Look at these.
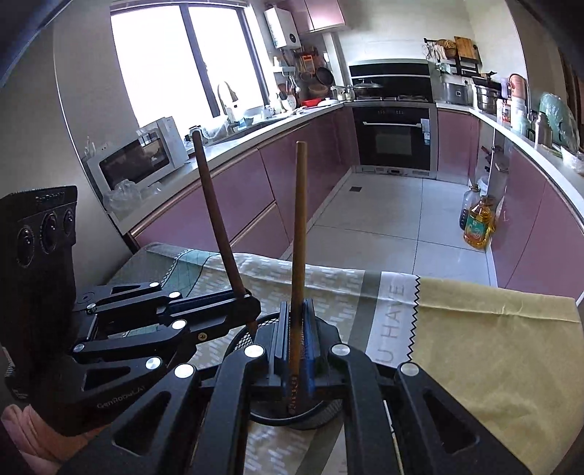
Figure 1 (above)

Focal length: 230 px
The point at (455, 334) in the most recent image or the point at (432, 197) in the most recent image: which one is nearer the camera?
The point at (455, 334) in the most recent image.

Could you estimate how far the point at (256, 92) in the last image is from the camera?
6.0 ft.

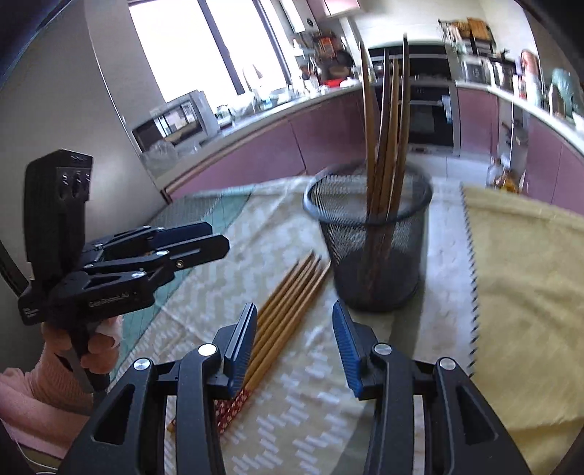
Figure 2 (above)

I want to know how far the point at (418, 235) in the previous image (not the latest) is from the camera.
4.5 ft.

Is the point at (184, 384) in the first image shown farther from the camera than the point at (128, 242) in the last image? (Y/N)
N.

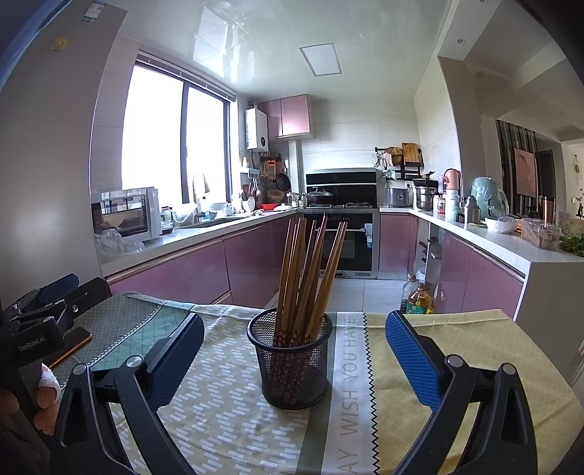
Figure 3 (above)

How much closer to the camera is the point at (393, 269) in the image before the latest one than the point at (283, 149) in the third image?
8.9 ft.

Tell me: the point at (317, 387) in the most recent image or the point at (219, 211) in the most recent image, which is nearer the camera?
The point at (317, 387) in the most recent image.

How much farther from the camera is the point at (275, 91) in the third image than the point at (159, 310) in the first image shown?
7.1 ft.

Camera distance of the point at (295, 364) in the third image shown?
0.6 ft.

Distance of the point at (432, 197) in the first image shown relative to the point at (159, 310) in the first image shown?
6.9 ft.

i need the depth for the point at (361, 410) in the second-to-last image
0.4 ft.

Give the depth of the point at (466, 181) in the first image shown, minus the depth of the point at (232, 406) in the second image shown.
5.0 ft.

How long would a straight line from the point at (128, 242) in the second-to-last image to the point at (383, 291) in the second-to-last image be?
0.7 ft.

